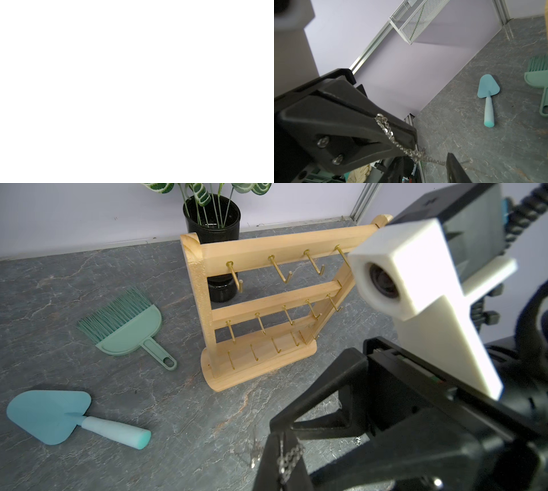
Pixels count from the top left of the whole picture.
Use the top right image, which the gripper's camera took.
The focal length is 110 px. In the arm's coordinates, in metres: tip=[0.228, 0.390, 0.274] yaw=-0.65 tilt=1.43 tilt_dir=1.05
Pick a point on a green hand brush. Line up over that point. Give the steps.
Green hand brush: at (539, 82)
Going straight down, the gripper lands at: (424, 160)
Offset right in the image ≈ 0.193 m
Offset up in the image ≈ 0.219 m
Image right, in the arm's axes = (cos(yaw), sin(yaw)) = (cos(-0.65), sin(-0.65)) = (0.796, -0.605)
Image up, in the arm's axes = (-sin(yaw), cos(yaw)) = (0.605, 0.796)
Move = offset right × image right + offset up × image up = 0.193 × (0.796, -0.605) + 0.219 × (0.605, 0.796) = (0.286, 0.058) m
New position = tip + move = (0.228, 0.390) + (0.286, 0.058) = (0.514, 0.448) m
Distance to move = √(0.286² + 0.058²) = 0.292 m
Lined up to begin with (within 0.02 m)? 0.292 ≥ 0.02, so no
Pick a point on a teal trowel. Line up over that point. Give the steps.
Teal trowel: at (487, 90)
Going straight down, the gripper lands at: (424, 160)
Offset right in the image ≈ 0.082 m
Offset up in the image ≈ 0.289 m
Image right, in the arm's axes = (cos(yaw), sin(yaw)) = (cos(-0.65), sin(-0.65)) = (0.796, -0.605)
Image up, in the arm's axes = (-sin(yaw), cos(yaw)) = (0.605, 0.796)
Move = offset right × image right + offset up × image up = 0.082 × (0.796, -0.605) + 0.289 × (0.605, 0.796) = (0.240, 0.180) m
New position = tip + move = (0.228, 0.390) + (0.240, 0.180) = (0.468, 0.570) m
Distance to move = √(0.240² + 0.180²) = 0.300 m
Lined up to begin with (within 0.02 m)? 0.300 ≥ 0.02, so no
